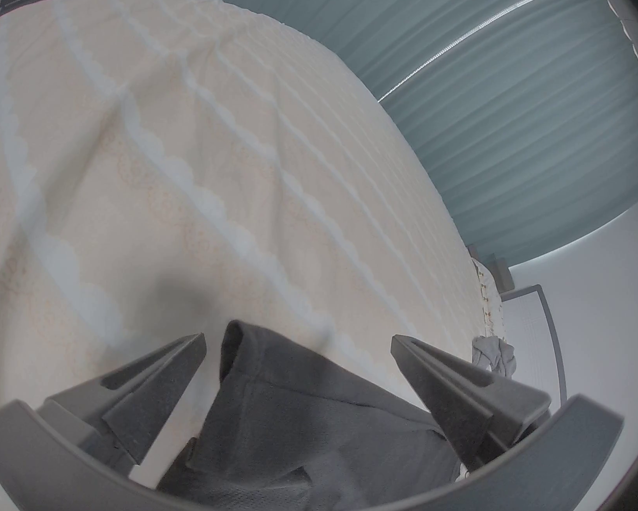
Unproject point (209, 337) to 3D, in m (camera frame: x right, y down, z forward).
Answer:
(-0.053, 0.041, 0.087)

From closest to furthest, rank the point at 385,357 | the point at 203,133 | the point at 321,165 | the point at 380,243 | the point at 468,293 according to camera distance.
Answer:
the point at 203,133, the point at 385,357, the point at 321,165, the point at 380,243, the point at 468,293

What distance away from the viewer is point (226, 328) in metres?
0.095

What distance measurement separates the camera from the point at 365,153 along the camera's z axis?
323 mm

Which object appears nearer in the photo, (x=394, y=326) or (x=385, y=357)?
(x=385, y=357)

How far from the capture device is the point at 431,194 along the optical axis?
705 mm

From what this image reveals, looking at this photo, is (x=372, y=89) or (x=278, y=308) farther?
(x=372, y=89)

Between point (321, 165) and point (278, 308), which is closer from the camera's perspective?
point (278, 308)

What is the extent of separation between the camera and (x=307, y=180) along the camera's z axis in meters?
0.179

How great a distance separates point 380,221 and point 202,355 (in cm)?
24.7

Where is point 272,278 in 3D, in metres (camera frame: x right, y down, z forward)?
(-0.029, 0.015, 0.123)

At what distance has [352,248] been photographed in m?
0.197

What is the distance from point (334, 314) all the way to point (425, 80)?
140.3cm

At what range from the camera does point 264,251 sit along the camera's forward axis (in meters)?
0.124

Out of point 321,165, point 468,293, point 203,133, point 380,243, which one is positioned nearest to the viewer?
point 203,133

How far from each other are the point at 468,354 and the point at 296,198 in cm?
61.5

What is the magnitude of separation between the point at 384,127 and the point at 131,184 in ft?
2.329

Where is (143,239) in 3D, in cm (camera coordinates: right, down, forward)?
(-8.4, -0.7, 7.5)

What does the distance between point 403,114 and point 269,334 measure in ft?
4.644

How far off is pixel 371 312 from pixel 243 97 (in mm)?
245

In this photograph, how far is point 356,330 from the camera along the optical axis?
0.167 m

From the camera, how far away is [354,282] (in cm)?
18.2

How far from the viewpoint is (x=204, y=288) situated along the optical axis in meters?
0.092
